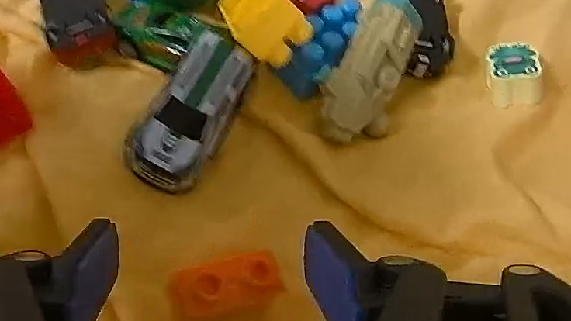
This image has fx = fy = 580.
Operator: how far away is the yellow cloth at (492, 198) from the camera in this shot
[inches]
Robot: 7.8 in
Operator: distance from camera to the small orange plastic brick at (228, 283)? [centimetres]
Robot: 16.8 cm
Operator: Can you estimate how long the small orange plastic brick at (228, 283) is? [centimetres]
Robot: 3.5 cm
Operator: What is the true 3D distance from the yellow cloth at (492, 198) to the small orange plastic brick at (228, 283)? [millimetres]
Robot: 107 mm
